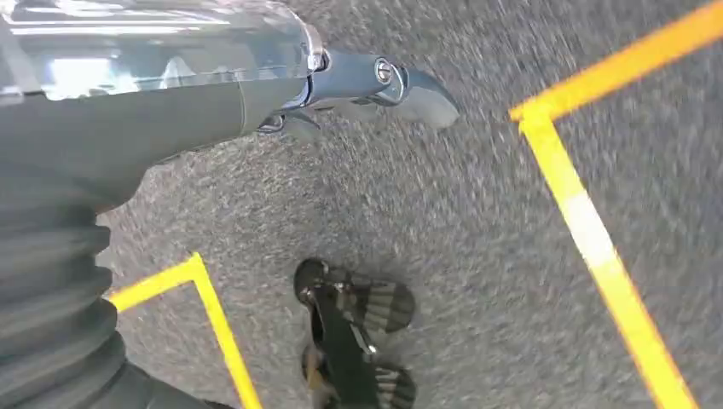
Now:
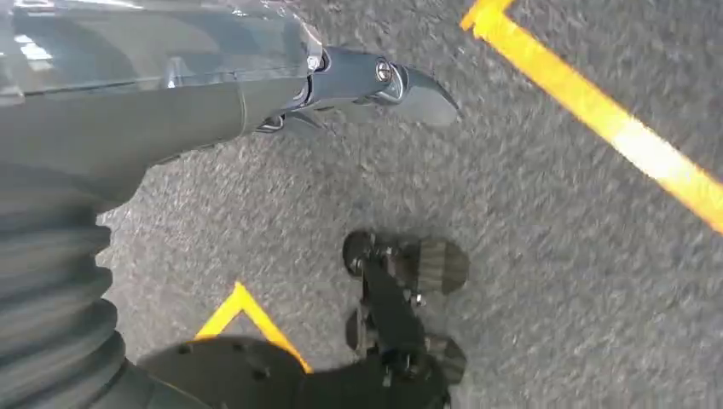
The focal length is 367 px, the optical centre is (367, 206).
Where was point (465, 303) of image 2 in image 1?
[421, 346]
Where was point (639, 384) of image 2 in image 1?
out of view
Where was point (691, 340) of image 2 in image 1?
[616, 389]
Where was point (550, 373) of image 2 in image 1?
out of view
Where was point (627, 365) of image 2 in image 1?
out of view
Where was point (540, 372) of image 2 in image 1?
out of view
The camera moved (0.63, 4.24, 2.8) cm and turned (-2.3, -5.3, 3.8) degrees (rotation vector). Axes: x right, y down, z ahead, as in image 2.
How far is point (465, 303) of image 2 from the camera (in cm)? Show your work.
Match in image 1: (421, 346)
Lens distortion: small
With the camera's turn undone = (421, 346) rotated by (2.3, 5.3, -3.8) degrees = (464, 327)
Shift in y = 327 - 303 = 24 px
Pixels from centre = 327 - 206 = 121 px
Depth = (focal length · move down - pixels from centre · move ahead) / shift = (367 · 4.24 - 121 · 2.8) / 24 = (1556.08 - 338.8) / 24 = 1217.28 / 24 = 50.7 cm
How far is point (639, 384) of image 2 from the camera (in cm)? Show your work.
Match in image 1: out of view, so can't triangulate
Estimated depth ≈ 45.6 cm
